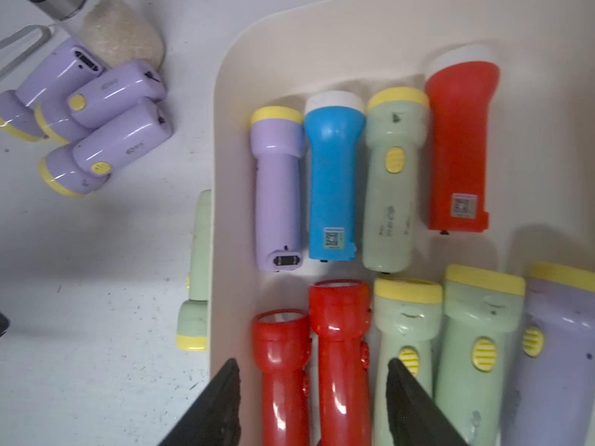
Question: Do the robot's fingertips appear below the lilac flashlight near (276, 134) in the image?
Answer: Yes.

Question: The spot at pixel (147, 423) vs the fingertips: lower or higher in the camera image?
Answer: The spot at pixel (147, 423) is lower in the camera image.

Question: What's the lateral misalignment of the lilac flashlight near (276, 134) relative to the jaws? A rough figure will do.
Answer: Should be 3 cm left.

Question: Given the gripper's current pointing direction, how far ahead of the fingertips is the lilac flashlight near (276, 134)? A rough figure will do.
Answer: Around 14 cm forward.

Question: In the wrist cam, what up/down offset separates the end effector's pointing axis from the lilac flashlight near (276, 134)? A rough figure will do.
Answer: Nudge it 6 cm up.

